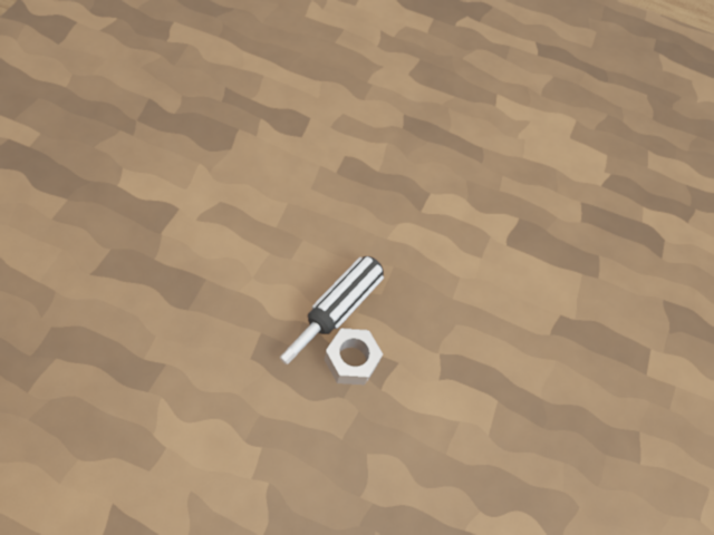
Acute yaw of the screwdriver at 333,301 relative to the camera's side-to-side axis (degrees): 51 deg
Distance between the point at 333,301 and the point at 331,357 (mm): 46mm
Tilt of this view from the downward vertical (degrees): 30 deg
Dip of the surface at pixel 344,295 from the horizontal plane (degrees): 8 deg
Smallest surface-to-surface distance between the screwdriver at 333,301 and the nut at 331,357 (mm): 5mm
